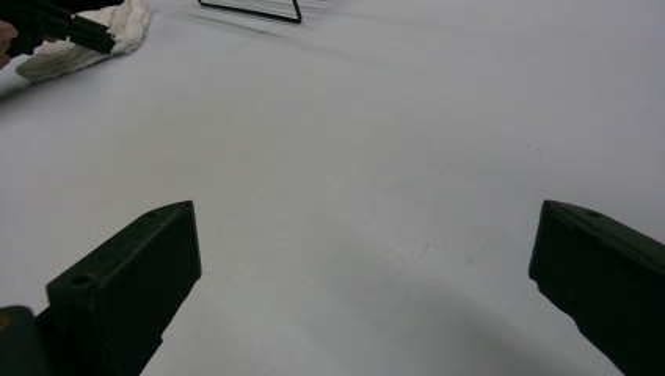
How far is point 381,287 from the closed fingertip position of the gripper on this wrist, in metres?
0.05

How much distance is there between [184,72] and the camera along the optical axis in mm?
327

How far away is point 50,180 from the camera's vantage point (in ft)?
0.84

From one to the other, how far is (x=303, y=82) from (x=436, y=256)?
0.18m

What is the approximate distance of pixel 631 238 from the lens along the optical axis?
66 mm

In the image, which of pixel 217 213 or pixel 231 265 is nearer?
pixel 231 265

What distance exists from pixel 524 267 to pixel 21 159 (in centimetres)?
37.9

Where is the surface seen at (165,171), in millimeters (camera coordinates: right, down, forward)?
(-113, -11, 231)

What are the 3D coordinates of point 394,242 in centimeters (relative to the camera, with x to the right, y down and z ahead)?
(2.9, 2.5, 15.8)

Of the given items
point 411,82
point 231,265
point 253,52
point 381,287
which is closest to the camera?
point 381,287

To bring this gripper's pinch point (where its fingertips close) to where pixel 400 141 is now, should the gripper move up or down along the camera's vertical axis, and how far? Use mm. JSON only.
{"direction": "up", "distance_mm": 34}

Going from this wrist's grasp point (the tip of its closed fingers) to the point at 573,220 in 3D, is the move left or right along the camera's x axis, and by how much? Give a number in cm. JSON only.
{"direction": "right", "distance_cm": 4.5}

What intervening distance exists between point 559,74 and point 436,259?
0.15 meters

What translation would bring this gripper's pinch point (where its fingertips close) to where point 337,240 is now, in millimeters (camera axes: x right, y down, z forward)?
(-6, 19, 52)

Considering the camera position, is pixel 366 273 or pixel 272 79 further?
pixel 272 79

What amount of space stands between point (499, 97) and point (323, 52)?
151 millimetres

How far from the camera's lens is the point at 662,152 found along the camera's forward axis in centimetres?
15.8

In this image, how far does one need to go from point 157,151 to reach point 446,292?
219 millimetres

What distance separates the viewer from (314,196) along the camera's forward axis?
0.613 feet

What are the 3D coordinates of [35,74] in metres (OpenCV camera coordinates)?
(-0.351, -0.135, 0.401)

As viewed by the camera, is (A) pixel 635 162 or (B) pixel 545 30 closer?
(A) pixel 635 162

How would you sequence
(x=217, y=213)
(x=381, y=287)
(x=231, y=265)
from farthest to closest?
(x=217, y=213)
(x=231, y=265)
(x=381, y=287)

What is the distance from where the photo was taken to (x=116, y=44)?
1.290 feet

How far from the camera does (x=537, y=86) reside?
206 mm

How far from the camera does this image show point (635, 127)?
0.17 meters

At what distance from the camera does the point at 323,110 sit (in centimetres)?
23.7

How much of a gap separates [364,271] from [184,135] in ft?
0.59
